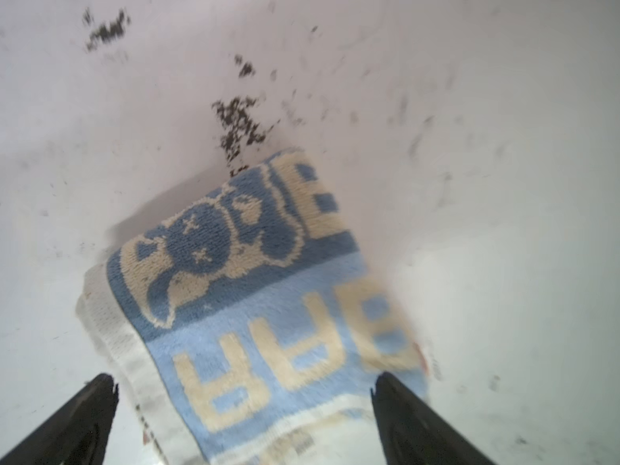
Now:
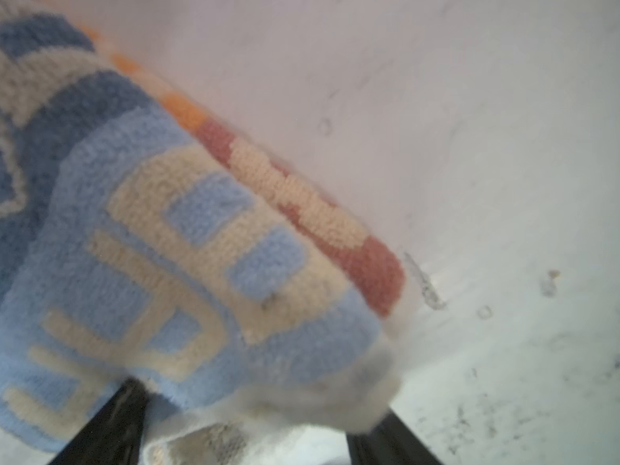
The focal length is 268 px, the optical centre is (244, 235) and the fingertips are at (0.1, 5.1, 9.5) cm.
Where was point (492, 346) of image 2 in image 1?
[461, 411]
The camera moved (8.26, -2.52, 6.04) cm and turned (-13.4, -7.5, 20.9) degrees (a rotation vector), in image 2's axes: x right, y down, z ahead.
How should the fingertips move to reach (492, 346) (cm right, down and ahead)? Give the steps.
In image 1: (461, 411)
Lens distortion: small, but non-square pixels can throw off triangulation
Estimated depth ≈ 7.7 cm
Right of the camera ≈ 7.2 cm
Down from the camera ≈ 3.0 cm
Offset = (right, down, depth) - fingertips = (7.2, 3.0, 7.7) - (0.1, 5.1, 9.5) = (7.1, -2.1, -1.8) cm
If I closed now, would that point be between the fingertips? no
